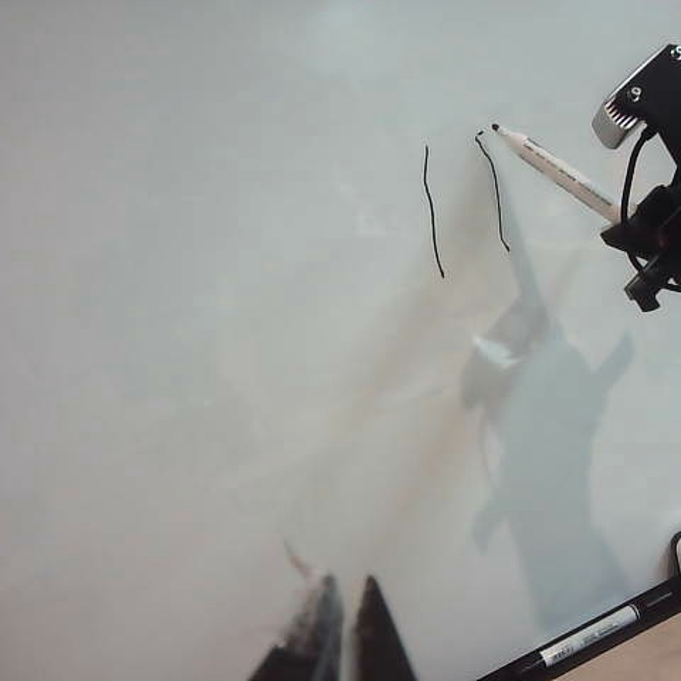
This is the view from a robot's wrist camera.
the whiteboard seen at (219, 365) ahead of fingertips along the tool axis: 34.7 cm
the whiteboard L-R distance from jaws: left by 13.6 cm
